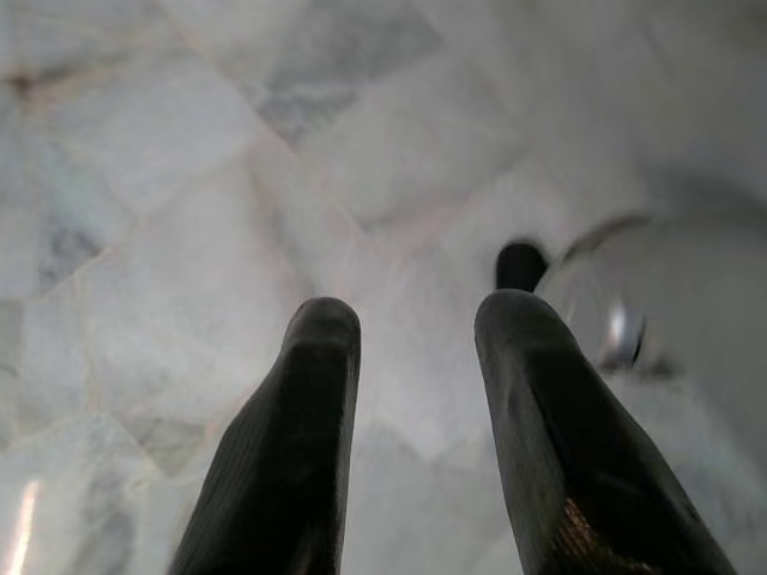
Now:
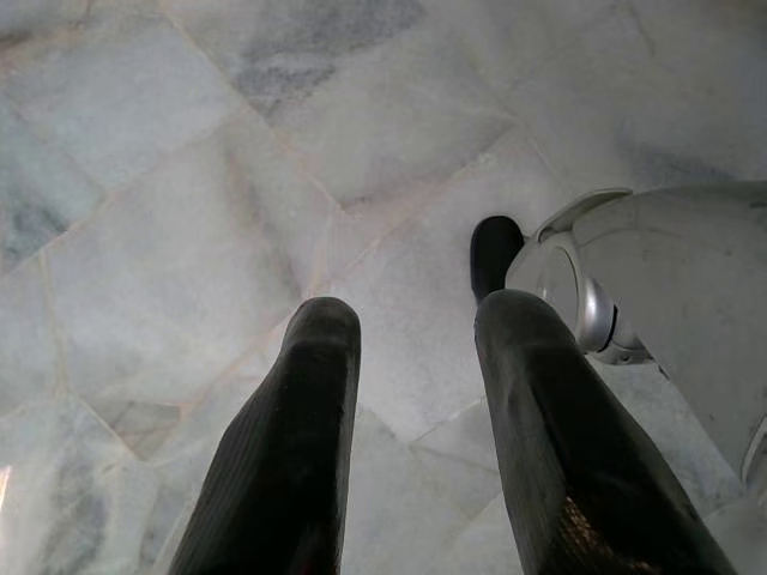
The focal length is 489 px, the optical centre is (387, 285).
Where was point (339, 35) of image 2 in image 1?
[360, 64]
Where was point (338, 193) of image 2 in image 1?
[359, 215]
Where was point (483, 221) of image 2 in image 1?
[502, 241]
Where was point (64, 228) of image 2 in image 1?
[98, 251]
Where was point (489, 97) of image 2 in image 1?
[506, 120]
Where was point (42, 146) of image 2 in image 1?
[79, 174]
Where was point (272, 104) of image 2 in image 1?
[296, 131]
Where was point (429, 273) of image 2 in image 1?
[449, 293]
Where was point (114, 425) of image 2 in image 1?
[143, 442]
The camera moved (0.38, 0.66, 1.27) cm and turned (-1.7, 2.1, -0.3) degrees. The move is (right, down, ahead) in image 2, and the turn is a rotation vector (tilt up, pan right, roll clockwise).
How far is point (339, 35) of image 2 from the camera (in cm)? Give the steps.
Match in image 1: (360, 64)
Lens distortion: small
Corrected for the turn = (360, 64) rotated by (1.7, -2.1, 0.3) degrees = (343, 45)
Parallax in y = 45 - 35 = 10 px
Pixels from centre = 45 - 285 = -240 px
Depth = (focal length * move down - pixels from centre * move ahead) / parallax = (489 * 0.66 - (-240) * 1.27) / 10 = (322.74 - (-304.8)) / 10 = 627.54 / 10 = 62.8 cm
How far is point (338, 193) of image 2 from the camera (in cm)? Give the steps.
Match in image 1: (359, 215)
Lens distortion: small
Corrected for the turn = (359, 215) rotated by (1.7, -2.1, 0.3) degrees = (341, 200)
Parallax in y = 200 - 193 = 7 px, too small to triangulate
Depth by eye ≈ 64.0 cm
